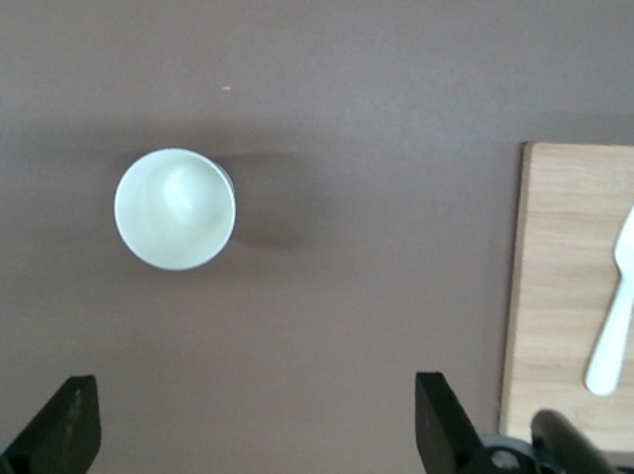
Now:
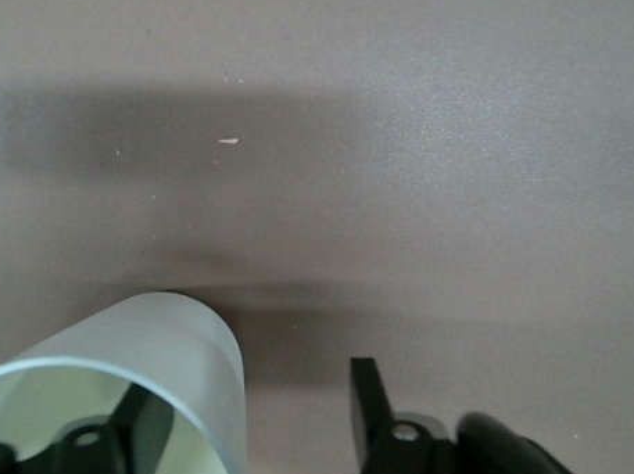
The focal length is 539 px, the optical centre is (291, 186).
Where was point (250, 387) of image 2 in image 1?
[239, 203]
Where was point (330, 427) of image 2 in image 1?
[277, 222]
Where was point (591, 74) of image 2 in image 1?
[389, 54]
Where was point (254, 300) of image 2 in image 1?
[240, 161]
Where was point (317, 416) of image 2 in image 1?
[271, 217]
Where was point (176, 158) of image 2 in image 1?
[204, 97]
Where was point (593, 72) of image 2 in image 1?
[389, 53]
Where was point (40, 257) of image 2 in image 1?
[141, 144]
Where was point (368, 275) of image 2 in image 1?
[292, 148]
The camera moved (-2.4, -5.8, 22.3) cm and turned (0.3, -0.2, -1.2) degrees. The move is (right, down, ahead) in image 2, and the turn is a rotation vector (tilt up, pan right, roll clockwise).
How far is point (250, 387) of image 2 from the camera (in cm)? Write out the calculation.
In image 1: (239, 203)
Lens distortion: small
With the camera's turn undone = (239, 203) rotated by (-0.3, 0.2, 1.2) degrees = (241, 205)
Parallax in y = 205 − 387 = -182 px
Pixels from centre = 205 − 186 = 19 px
Depth = (focal length × move down − pixels from centre × move ahead) / parallax = (539 × (-5.8) − 19 × 22.3) / (-182) = (-3126.2 − 423.7) / (-182) = -3549.9 / (-182) = 19.5 cm
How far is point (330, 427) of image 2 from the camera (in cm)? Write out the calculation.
In image 1: (277, 222)
Lens distortion: small
With the camera's turn undone = (277, 222) rotated by (-0.3, 0.2, 1.2) degrees = (278, 225)
Parallax in y = 225 − 427 = -202 px
Pixels from centre = 225 − 186 = 39 px
Depth = (focal length × move down − pixels from centre × move ahead) / parallax = (539 × (-5.8) − 39 × 22.3) / (-202) = (-3126.2 − 869.7) / (-202) = -3995.9 / (-202) = 19.8 cm
